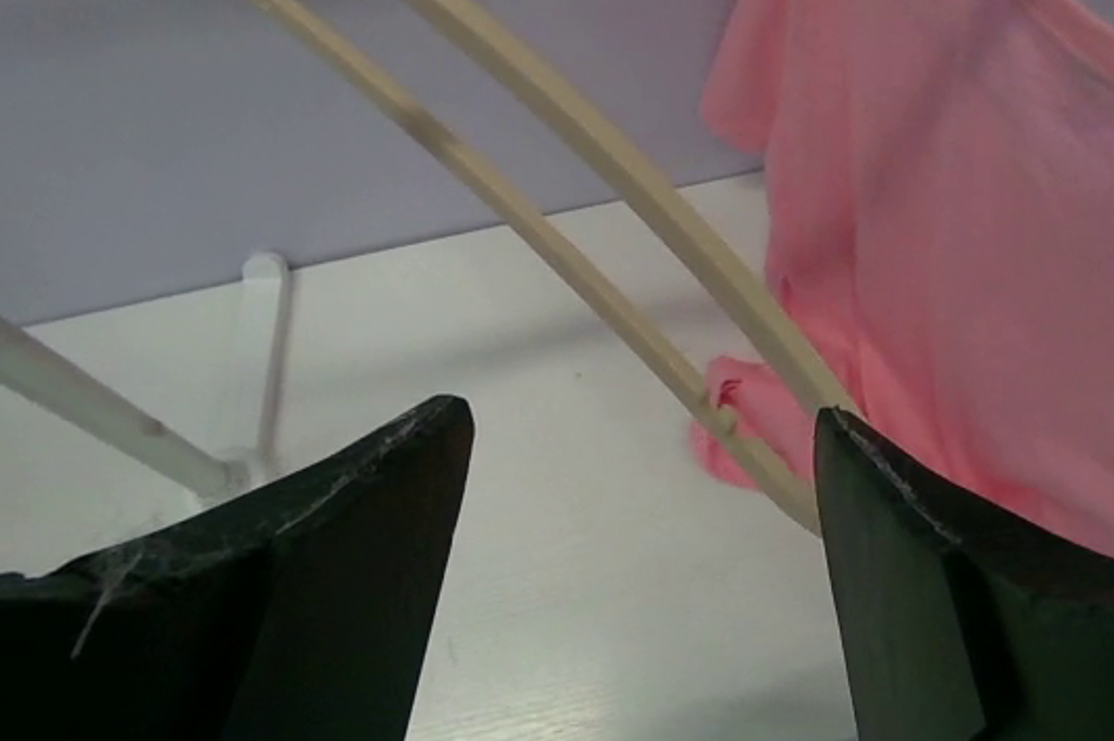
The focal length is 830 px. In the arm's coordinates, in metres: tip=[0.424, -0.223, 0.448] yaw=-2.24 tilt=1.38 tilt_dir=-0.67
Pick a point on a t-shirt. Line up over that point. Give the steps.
T-shirt: at (1054, 241)
Spot straight below the gripper: (632, 674)
Offset right in the picture ≈ 0.182 m
Offset up in the picture ≈ 0.155 m
Picture right, in the arm's axes = (cos(yaw), sin(yaw)) = (cos(-2.24), sin(-2.24)) = (-0.620, -0.784)
Picture up, in the arm's axes = (-sin(yaw), cos(yaw)) = (0.784, -0.620)
Move = offset right × picture right + offset up × picture up = 0.182 × (-0.620, -0.784) + 0.155 × (0.784, -0.620) = (0.009, -0.239) m
Goal = tip + move = (0.424, -0.223) + (0.009, -0.239) = (0.433, -0.462) m
Length of the move = √(0.009² + (-0.239)²) = 0.239 m
Lined up already (within 0.02 m)? 0.239 ≥ 0.02, so no
